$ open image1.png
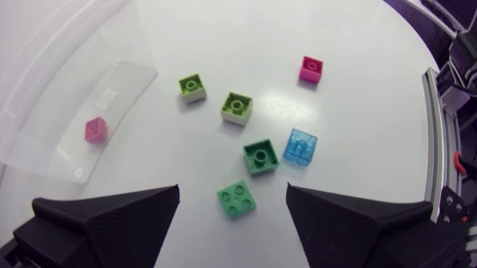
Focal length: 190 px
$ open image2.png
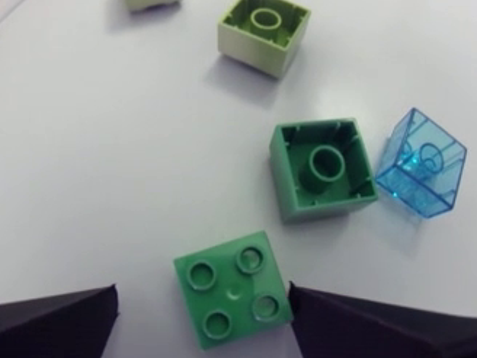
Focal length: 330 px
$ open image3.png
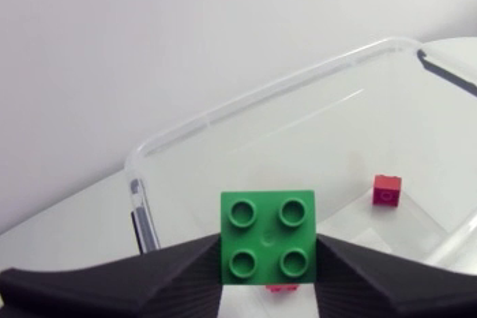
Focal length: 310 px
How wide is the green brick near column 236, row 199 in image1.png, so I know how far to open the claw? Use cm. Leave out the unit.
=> 3.2
